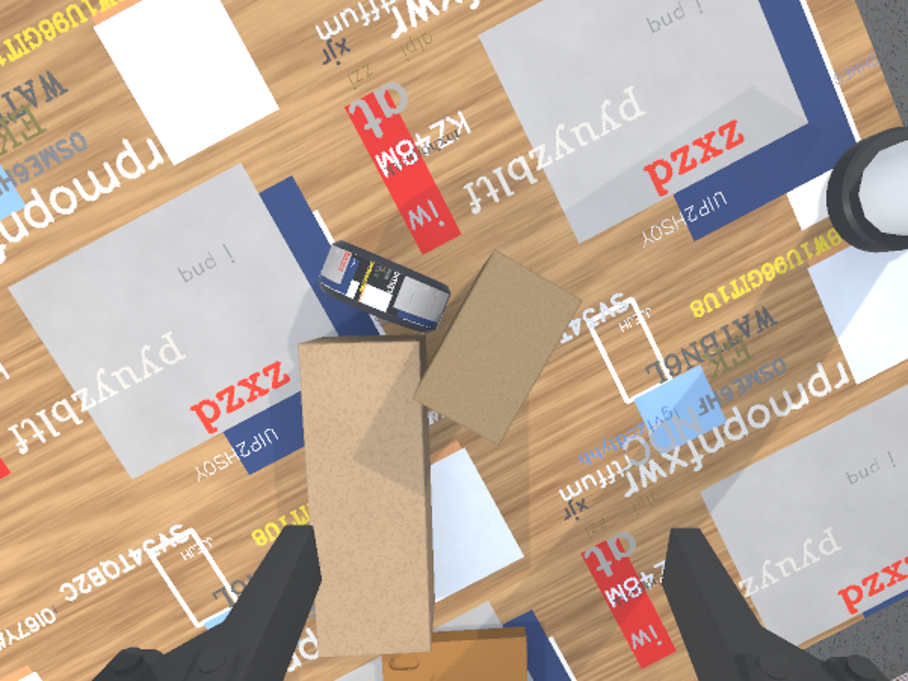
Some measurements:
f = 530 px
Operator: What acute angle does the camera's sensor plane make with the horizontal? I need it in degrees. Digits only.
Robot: 5
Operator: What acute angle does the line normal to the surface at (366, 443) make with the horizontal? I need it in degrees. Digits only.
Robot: 90
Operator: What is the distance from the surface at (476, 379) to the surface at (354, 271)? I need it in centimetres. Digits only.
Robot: 10.8
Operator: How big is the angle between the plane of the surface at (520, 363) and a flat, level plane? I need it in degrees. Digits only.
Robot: 0
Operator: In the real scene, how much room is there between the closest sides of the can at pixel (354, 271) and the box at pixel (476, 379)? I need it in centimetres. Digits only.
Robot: 0.7
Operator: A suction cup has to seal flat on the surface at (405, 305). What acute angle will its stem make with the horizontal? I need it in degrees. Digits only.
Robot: 61
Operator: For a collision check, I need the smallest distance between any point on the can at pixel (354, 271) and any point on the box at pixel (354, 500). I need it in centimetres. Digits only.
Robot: 0.5
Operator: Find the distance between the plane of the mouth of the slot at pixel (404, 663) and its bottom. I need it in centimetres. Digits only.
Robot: 0.3
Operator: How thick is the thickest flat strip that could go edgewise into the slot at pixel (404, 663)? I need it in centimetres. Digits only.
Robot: 1.2
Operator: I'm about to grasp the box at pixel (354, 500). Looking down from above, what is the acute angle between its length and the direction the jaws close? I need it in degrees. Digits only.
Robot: 89
